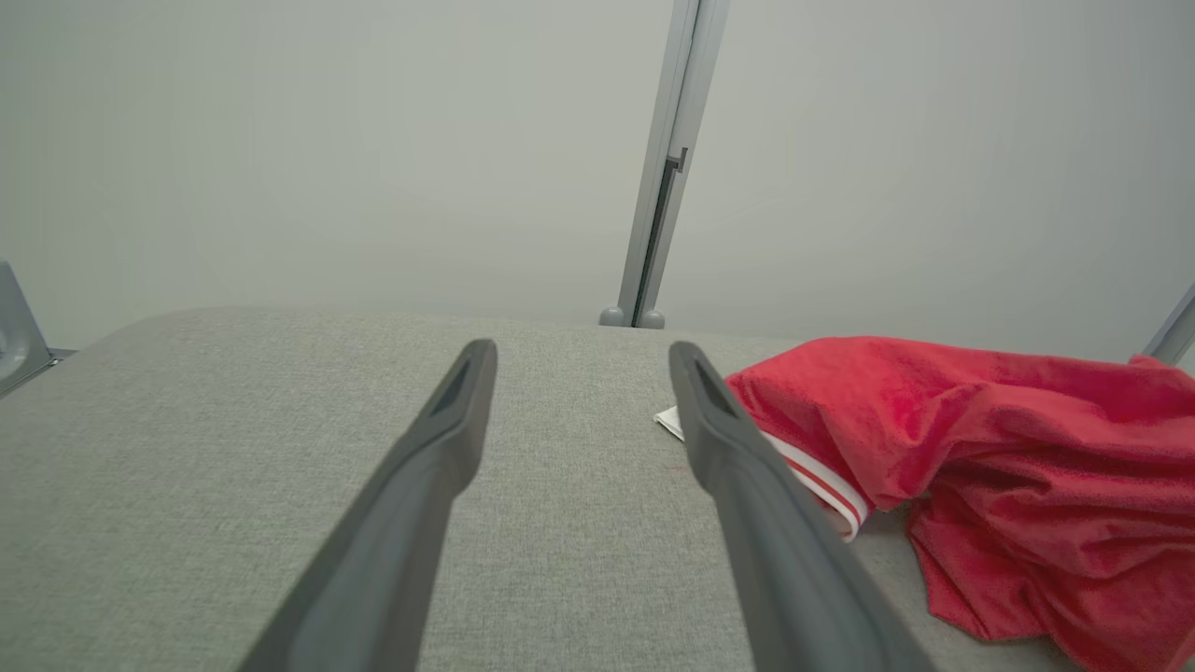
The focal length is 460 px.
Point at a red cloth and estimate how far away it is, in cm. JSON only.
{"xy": [1043, 441], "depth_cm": 18.2}
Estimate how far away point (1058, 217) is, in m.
0.731
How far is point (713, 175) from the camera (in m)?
0.677
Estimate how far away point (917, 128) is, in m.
0.655
